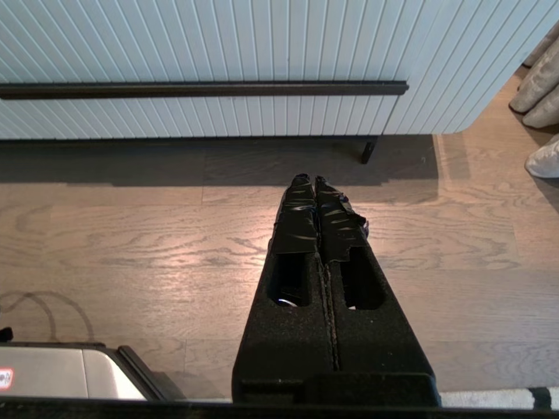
* **more distant: point 205,376 or point 362,67:** point 205,376
* **point 362,67 ↔ point 205,376 distance:** 554 millimeters
* **point 85,146 rearward offset from point 482,23:** 372 millimeters
* **depth reading for point 4,256:** 731 millimeters
* **distance from camera to point 182,206:** 758 millimeters
